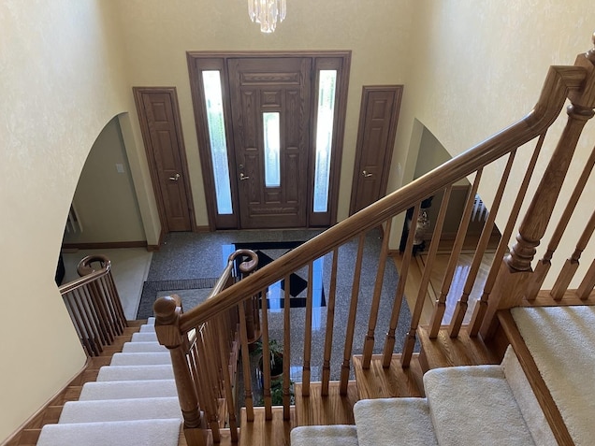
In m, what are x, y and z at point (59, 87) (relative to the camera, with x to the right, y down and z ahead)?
(-1.65, -0.94, 2.94)

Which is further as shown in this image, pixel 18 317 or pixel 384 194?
pixel 384 194

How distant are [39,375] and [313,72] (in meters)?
3.74

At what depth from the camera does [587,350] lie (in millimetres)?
1434

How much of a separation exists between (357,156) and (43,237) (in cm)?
358

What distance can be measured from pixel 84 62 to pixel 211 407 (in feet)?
9.70

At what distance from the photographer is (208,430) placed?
1.77 metres

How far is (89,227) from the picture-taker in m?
5.46

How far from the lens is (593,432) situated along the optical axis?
122 cm

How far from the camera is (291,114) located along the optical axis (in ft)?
16.2

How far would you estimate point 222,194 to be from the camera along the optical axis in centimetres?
561

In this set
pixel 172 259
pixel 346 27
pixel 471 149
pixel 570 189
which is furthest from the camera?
pixel 172 259

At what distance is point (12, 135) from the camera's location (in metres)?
2.34

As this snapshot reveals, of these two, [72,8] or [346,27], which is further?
[346,27]

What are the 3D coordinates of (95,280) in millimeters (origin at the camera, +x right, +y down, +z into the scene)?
(-1658, 469, 3489)

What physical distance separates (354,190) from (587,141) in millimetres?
3581

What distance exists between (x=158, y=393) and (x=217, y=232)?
334 cm

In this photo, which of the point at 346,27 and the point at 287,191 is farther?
the point at 287,191

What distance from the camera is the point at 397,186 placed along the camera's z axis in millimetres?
5101

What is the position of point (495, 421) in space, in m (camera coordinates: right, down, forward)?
(0.65, 0.65, 1.39)

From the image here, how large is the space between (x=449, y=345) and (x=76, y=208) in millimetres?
4967

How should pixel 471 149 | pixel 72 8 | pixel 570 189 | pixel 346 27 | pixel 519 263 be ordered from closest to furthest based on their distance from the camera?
pixel 471 149 < pixel 519 263 < pixel 570 189 < pixel 72 8 < pixel 346 27

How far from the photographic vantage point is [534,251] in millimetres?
1483
